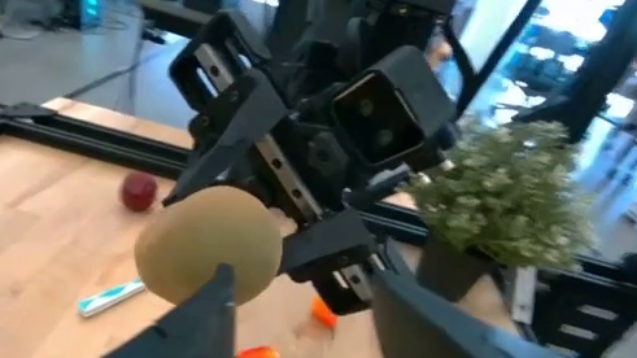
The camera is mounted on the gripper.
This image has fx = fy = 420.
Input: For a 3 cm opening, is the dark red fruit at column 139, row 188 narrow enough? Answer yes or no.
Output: no
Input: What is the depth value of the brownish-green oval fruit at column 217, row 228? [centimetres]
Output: That's 14.0 cm.
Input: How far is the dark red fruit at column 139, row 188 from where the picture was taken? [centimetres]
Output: I'd say 50.6 cm.
